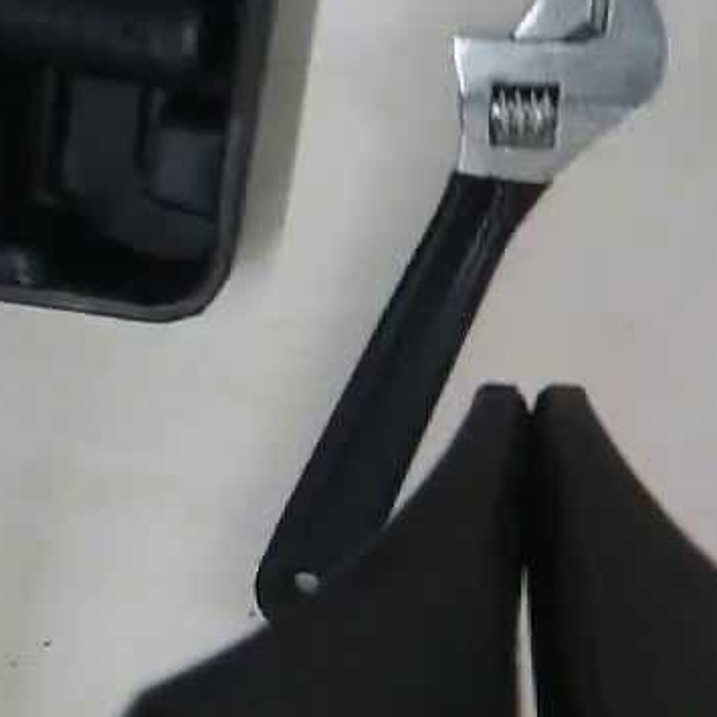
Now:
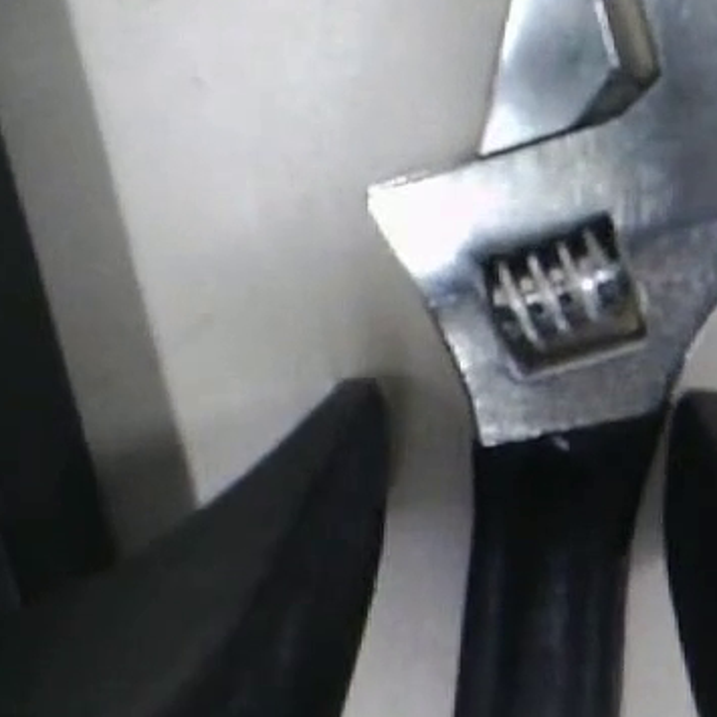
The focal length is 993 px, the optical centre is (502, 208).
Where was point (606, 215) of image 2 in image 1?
[558, 85]
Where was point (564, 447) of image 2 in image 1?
[497, 187]
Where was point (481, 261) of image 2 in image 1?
[493, 86]
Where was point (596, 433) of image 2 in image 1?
[513, 185]
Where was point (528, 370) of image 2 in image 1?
[494, 145]
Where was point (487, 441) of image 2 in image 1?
[461, 171]
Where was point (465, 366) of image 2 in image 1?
[466, 134]
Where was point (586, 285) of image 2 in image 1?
[538, 115]
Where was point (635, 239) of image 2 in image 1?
[567, 101]
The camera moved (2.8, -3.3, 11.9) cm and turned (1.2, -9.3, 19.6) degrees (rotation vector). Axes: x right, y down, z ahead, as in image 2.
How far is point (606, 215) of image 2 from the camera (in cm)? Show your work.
In image 1: (558, 85)
Lens distortion: small
Corrected for the turn = (558, 85) rotated by (-1.2, 9.3, -19.6) degrees = (677, 64)
Disparity in y = 64 - 215 = -151 px
Pixels from centre = 64 - 208 = -144 px
Depth = (focal length * move down - pixels from centre * move ahead) / disparity = (993 * (-3.3) - (-144) * 11.9) / (-151) = (-3276.9 - (-1713.6)) / (-151) = -1563.3 / (-151) = 10.4 cm
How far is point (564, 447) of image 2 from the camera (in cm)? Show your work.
In image 1: (497, 187)
Lens distortion: small
Corrected for the turn = (497, 187) rotated by (-1.2, 9.3, -19.6) degrees = (653, 183)
Disparity in y = 183 - 447 = -264 px
Pixels from centre = 183 - 208 = -25 px
Depth = (focal length * move down - pixels from centre * move ahead) / disparity = (993 * (-3.3) - (-25) * 11.9) / (-264) = (-3276.9 - (-297.5)) / (-264) = -2979.4 / (-264) = 11.3 cm
